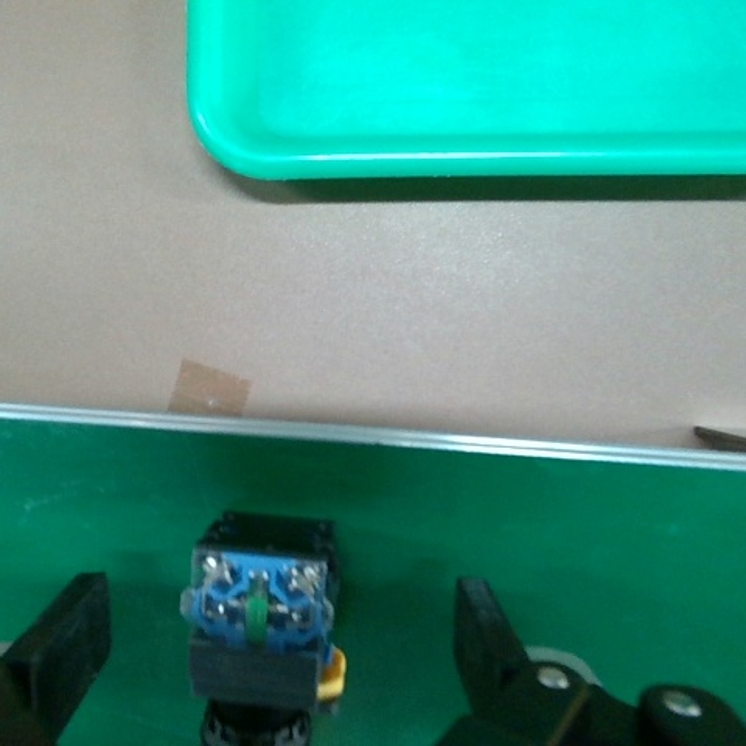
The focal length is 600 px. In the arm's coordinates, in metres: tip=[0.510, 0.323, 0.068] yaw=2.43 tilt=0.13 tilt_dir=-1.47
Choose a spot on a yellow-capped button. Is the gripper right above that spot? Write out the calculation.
Yellow-capped button: at (258, 620)
Where the gripper would land: (287, 594)
Offset right in the image ≈ -0.003 m
Offset up in the image ≈ 0.004 m
Image right, in the arm's axes = (cos(yaw), sin(yaw)) = (cos(2.43), sin(2.43)) = (-0.757, 0.653)
Image up, in the arm's axes = (-sin(yaw), cos(yaw)) = (-0.653, -0.757)
Move = offset right × image right + offset up × image up = -0.003 × (-0.757, 0.653) + 0.004 × (-0.653, -0.757) = (0.000, -0.005) m
Goal = tip + move = (0.510, 0.323) + (0.000, -0.005) = (0.510, 0.318) m
Length of the move = √(0.000² + (-0.005)²) = 0.005 m
Lined up (within 0.02 m)? 0.005 < 0.02, so yes
